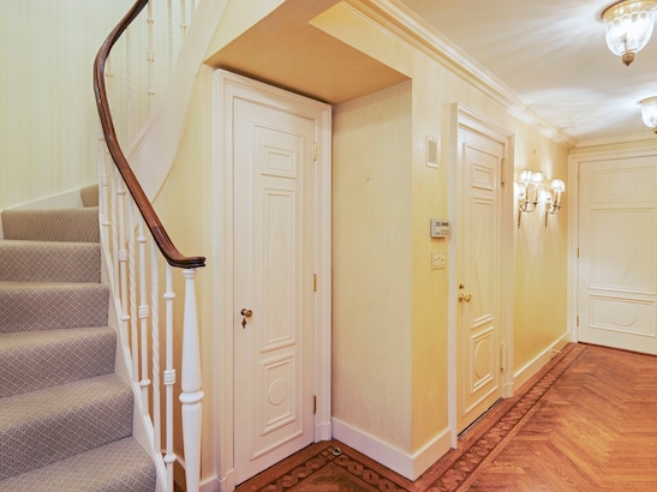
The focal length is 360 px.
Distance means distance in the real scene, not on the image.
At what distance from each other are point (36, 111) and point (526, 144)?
411 cm

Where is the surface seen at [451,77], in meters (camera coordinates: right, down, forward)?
(0.80, -1.10, 2.42)

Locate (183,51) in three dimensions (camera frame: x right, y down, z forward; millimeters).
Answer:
(-780, -1044, 1901)

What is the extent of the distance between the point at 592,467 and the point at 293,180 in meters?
2.49

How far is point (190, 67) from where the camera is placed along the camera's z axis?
6.06 feet

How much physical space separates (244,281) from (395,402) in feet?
3.74

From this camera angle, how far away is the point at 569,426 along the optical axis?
2.70 metres

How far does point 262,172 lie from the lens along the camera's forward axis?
6.79ft

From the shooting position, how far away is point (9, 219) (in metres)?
2.38

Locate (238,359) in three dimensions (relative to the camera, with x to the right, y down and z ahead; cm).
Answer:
(-50, 63, 197)

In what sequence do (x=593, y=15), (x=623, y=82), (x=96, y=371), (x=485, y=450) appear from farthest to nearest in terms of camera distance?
(x=623, y=82)
(x=485, y=450)
(x=593, y=15)
(x=96, y=371)

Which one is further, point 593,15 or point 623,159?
point 623,159

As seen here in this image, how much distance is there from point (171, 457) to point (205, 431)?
52cm

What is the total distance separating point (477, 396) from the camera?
276cm

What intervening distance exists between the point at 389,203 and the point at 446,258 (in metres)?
0.56

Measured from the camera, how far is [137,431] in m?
1.49

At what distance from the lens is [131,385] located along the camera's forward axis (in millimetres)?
1536

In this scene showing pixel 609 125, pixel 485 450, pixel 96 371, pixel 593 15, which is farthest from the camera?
pixel 609 125

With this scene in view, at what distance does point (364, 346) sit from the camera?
2.32 metres

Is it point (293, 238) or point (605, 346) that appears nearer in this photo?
point (293, 238)

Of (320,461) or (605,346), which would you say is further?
(605,346)

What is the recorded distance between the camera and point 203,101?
71.0 inches

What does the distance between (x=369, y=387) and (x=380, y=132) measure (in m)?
1.59
